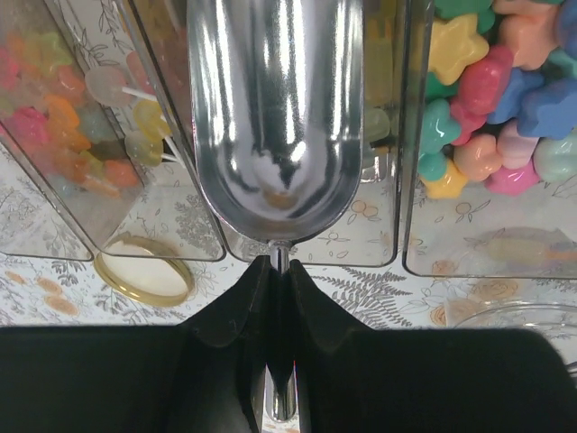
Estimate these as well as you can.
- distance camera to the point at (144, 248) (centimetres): 28.0
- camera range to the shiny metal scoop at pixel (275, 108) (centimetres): 10.4
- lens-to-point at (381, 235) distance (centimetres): 22.7
